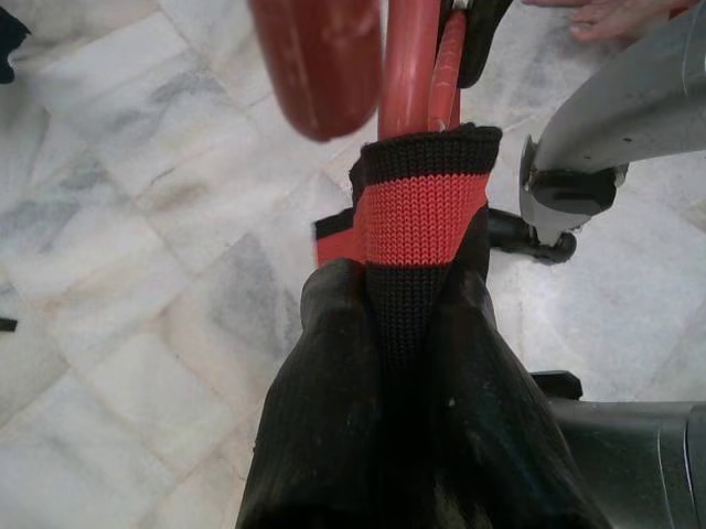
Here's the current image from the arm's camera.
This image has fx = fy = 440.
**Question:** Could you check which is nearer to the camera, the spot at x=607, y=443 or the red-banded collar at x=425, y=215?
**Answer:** red-banded collar at x=425, y=215

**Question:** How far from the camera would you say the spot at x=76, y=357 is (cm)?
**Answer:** 78.4

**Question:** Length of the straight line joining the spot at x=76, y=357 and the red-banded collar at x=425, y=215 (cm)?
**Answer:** 89.9

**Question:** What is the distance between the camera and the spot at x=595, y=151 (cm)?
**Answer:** 35.4

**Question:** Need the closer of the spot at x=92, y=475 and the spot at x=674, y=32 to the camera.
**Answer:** spot at x=674, y=32

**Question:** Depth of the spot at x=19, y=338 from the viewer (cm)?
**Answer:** 79.5

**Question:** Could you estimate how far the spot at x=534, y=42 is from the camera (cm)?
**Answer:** 83.7

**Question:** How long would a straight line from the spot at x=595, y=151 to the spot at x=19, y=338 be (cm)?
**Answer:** 94.6

